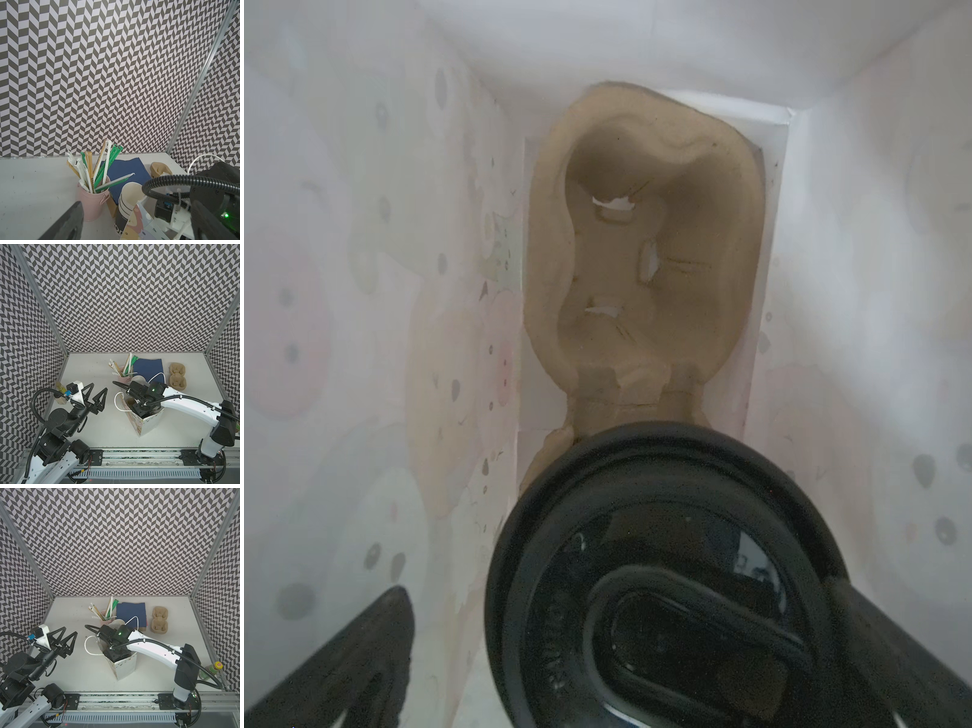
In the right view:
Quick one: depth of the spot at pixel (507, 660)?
about 8.7 cm
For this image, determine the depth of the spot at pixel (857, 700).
about 8.2 cm
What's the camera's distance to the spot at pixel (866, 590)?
about 13.9 cm
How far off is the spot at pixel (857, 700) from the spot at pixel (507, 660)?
about 7.0 cm
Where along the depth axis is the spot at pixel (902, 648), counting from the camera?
about 7.4 cm
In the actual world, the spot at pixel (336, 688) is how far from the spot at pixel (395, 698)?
about 2.6 cm
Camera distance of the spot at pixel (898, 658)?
about 7.2 cm
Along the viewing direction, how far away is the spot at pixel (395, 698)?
about 8.4 cm
